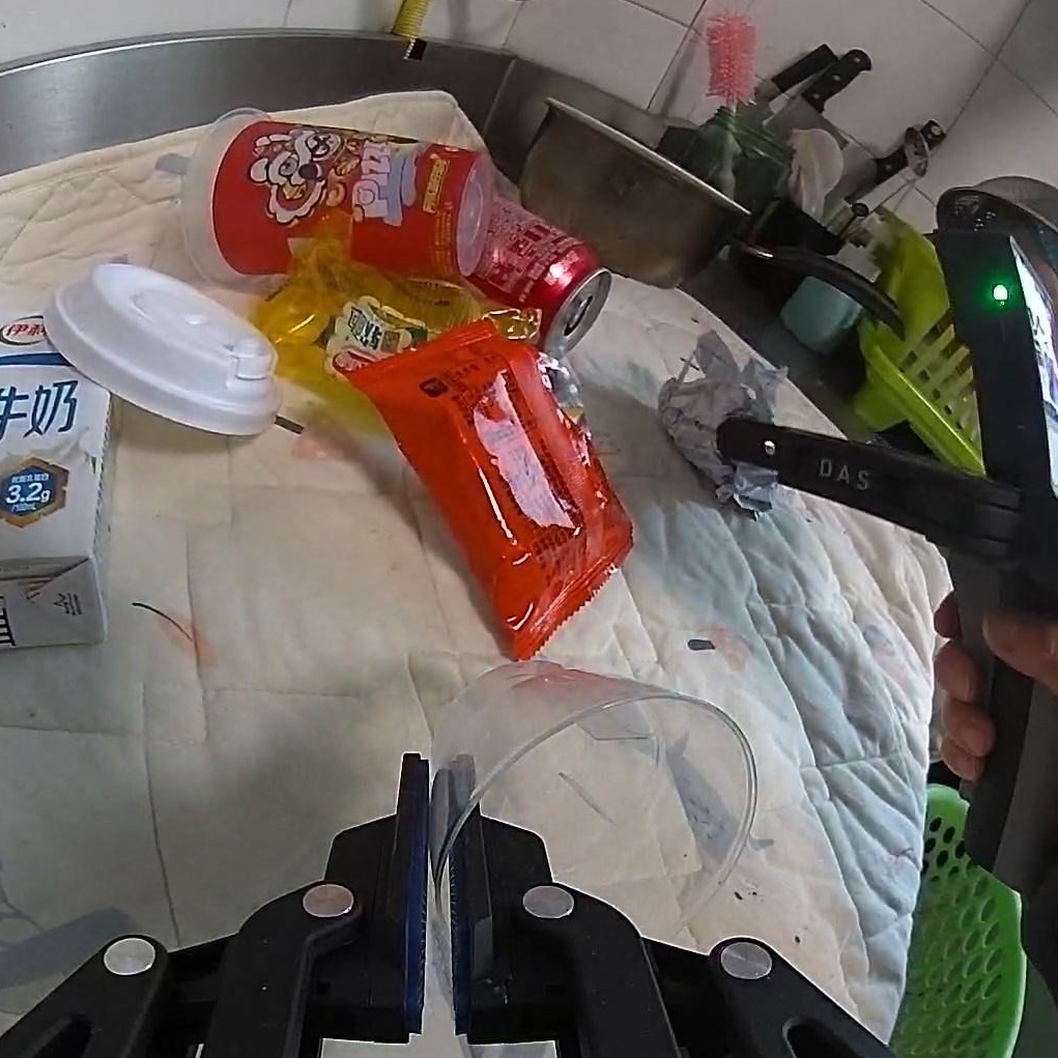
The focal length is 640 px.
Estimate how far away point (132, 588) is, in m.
0.172
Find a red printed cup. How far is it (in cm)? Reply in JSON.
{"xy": [321, 202], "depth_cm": 20.6}
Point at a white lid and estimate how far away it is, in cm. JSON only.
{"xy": [159, 348], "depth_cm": 16.4}
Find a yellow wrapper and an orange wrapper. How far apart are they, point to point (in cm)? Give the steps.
Yellow wrapper: pixel (352, 325), depth ≈ 20.8 cm
Orange wrapper: pixel (518, 483), depth ≈ 19.4 cm
Offset across the image ≈ 8.2 cm
Depth offset = 20.8 - 19.4 = 1.4 cm
Distance = √(offset across the image² + depth offset²) = √(8.2² + 1.4²) = 8.3 cm
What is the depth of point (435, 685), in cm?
18.8
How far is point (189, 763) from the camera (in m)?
0.153
